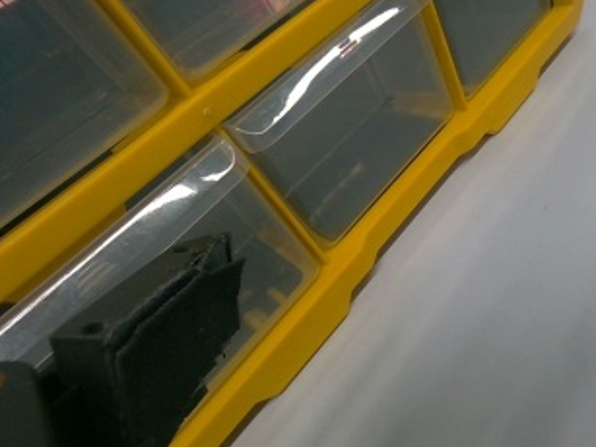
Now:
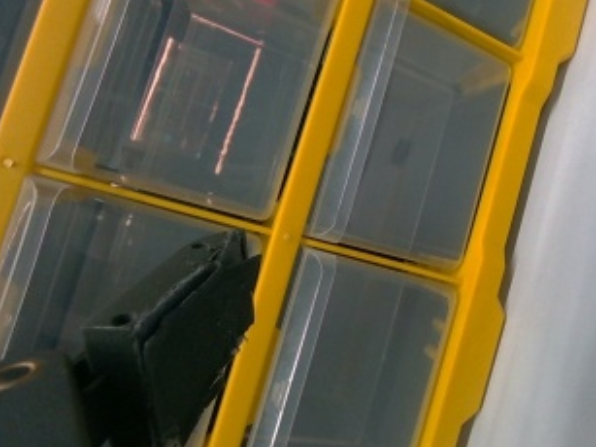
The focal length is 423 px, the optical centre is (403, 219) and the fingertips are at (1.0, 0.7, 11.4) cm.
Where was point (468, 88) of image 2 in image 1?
[400, 106]
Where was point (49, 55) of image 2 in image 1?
out of view
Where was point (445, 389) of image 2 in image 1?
[259, 361]
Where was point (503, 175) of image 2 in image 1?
[408, 190]
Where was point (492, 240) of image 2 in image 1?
[373, 237]
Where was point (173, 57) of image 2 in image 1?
out of view
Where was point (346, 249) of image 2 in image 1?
[254, 168]
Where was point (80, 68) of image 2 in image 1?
out of view
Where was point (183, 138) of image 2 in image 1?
out of view
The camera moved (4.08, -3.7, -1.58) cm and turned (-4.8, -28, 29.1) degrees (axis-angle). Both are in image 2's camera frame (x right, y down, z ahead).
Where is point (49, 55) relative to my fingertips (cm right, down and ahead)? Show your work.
Match in image 1: out of view, so can't triangulate
Estimated depth ≈ 14.1 cm
Right of the camera = (x - centre x) * depth / focal length = (49 - 403) * 14.1 / 423 = -11.8 cm
Down from the camera = (y - centre y) * depth / focal length = (55 - 219) * 14.1 / 423 = -5.5 cm
Offset = (right, down, depth) - fingertips = (-11.8, -5.5, 14.1) - (1.0, 0.7, 11.4) = (-12.8, -6.2, 2.7) cm
Would closing now pinch that exact spot? no
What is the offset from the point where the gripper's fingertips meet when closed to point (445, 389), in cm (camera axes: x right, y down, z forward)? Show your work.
Match in image 1: (259, 361)
Lens distortion: small
Without the rotation = (259, 361) rotated by (4.8, 28, -29.1) degrees = (540, 322)
Parallax in x = 540 - 445 = 95 px
Pixels from centre = 540 - 403 = 137 px
Depth = (focal length * move right - pixels from centre * move ahead) / parallax = (423 * 4.08 - 137 * (-1.58)) / 95 = (1725.84 - (-216.46)) / 95 = 1942.3 / 95 = 20.4 cm
Right of the camera = (x - centre x) * depth / focal length = (445 - 403) * 20.4 / 423 = 2.0 cm
Down from the camera = (y - centre y) * depth / focal length = (389 - 219) * 20.4 / 423 = 8.2 cm
Offset = (right, down, depth) - fingertips = (2.0, 8.2, 20.4) - (1.0, 0.7, 11.4) = (1.0, 7.5, 9.0) cm
Would closing now pinch that exact spot? no
